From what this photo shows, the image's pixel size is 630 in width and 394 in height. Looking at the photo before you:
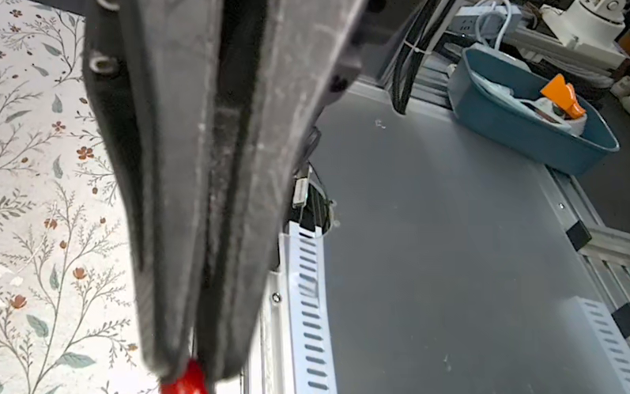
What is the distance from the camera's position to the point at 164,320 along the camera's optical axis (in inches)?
3.52

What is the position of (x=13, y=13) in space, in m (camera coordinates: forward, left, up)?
(0.630, 0.404, 0.232)

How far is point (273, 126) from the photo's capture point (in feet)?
0.298

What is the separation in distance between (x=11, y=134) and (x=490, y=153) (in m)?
0.689

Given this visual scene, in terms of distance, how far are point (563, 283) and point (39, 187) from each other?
0.626 meters

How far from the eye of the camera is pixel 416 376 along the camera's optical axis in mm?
549

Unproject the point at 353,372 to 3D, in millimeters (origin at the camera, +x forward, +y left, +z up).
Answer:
(520, -28, -146)

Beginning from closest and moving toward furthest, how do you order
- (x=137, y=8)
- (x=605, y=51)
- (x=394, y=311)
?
(x=137, y=8), (x=394, y=311), (x=605, y=51)

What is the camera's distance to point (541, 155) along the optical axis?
3.008 feet

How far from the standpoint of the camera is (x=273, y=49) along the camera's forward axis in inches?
3.63

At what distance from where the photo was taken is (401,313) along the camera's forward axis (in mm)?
595

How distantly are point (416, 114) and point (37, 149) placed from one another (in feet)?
1.908

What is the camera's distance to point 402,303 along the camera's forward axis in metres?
0.604

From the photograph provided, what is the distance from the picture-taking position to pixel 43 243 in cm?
45.0

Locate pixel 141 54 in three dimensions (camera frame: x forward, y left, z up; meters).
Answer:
(0.087, 0.030, 0.023)

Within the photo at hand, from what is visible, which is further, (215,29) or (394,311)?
(394,311)

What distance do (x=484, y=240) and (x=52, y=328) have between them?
0.529 meters

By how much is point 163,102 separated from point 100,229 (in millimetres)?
440

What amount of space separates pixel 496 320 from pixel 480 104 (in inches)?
13.83

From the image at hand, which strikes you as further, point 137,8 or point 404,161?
point 404,161

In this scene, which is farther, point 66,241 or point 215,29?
point 66,241

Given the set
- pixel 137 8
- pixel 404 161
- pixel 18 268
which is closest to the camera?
pixel 137 8

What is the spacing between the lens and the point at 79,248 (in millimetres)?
464
